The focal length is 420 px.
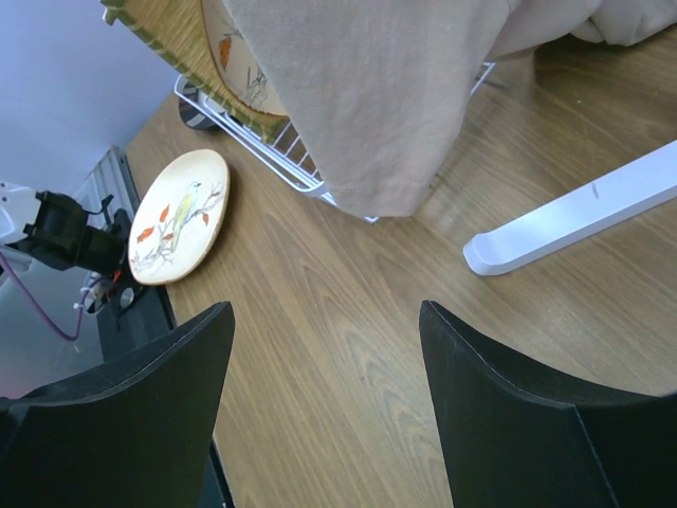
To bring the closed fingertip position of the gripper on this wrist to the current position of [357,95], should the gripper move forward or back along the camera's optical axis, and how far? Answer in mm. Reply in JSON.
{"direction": "forward", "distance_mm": 45}

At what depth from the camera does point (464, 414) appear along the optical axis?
3.74 inches

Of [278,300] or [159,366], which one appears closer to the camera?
[159,366]

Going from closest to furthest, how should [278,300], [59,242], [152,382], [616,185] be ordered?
[152,382]
[616,185]
[278,300]
[59,242]

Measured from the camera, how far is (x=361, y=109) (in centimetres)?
20.0

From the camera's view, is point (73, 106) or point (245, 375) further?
point (73, 106)

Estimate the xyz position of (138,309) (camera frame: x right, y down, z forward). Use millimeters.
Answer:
(-281, 74, 571)

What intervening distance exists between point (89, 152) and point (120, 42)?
0.22m

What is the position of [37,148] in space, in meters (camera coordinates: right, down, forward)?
(-0.554, -0.196, 0.748)

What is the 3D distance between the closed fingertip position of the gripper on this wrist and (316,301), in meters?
0.26

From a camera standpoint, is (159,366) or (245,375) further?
(245,375)

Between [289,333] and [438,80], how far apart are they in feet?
0.94

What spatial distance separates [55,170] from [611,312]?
917 millimetres

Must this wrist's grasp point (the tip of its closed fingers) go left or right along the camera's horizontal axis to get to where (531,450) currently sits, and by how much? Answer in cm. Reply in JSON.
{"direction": "right", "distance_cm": 3.5}

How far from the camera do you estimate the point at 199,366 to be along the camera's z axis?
0.11m

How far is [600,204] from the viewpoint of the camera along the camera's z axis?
0.924 ft

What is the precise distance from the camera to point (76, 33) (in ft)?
2.19

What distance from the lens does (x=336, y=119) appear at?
0.20 m

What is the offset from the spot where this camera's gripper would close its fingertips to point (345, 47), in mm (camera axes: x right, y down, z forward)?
(8, -110, 30)

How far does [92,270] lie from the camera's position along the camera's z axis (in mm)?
606

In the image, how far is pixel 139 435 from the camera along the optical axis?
0.08 meters

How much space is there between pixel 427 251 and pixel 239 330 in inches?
8.88

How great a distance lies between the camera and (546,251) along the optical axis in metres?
0.30

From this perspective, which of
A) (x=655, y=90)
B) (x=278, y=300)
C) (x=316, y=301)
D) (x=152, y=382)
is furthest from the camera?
(x=278, y=300)

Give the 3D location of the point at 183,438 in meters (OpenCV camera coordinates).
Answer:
(-0.039, 0.045, 0.101)

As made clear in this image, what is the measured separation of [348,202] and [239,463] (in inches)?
11.70

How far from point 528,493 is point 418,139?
0.19 meters
